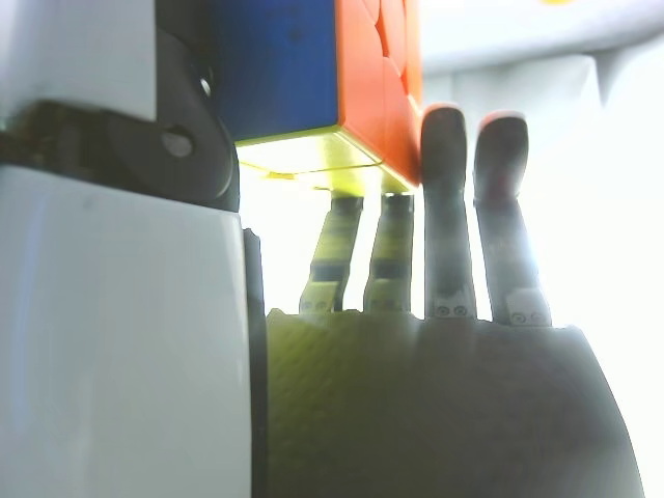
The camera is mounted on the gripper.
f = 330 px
<question>How far is it from the point at (530, 55) over to the point at (632, 53)?
A: 3.2 in
B: 2.0 in
C: 1.2 in
D: 5.1 in</question>
<answer>A</answer>
<question>Give me the range from the camera to the point at (477, 109).
A: 12.5 in
B: 5.9 in</question>
<answer>A</answer>
<question>Checking: how far is the point at (549, 68) from my camera right now?
A: 11.4 in
B: 5.8 in</question>
<answer>A</answer>
<question>depth of the point at (645, 365)
A: 7.2 in
B: 10.6 in
C: 15.7 in</question>
<answer>B</answer>
